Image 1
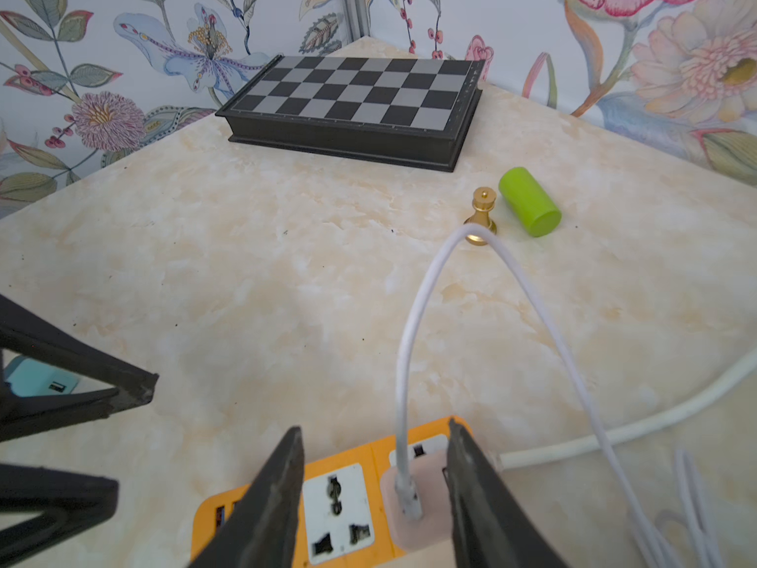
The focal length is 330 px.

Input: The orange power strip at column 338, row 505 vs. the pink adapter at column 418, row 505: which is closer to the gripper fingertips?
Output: pink adapter
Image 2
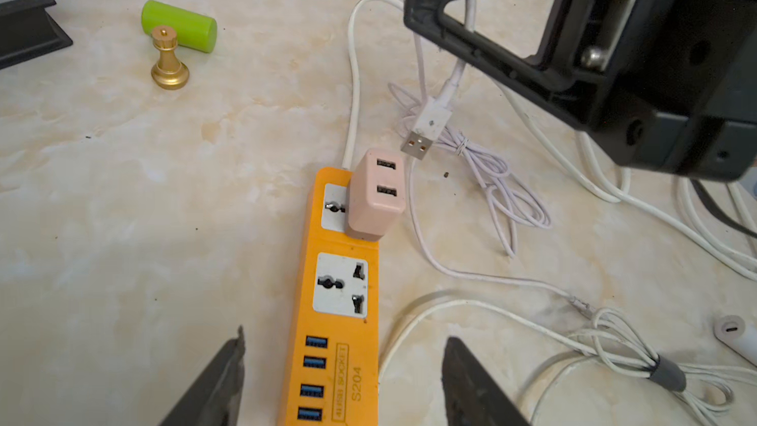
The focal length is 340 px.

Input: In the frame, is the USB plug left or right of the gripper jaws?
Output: right
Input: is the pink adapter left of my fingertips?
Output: no
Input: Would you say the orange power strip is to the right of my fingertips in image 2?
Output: yes
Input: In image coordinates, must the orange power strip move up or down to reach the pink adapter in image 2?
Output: up
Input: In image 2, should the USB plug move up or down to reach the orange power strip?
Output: down
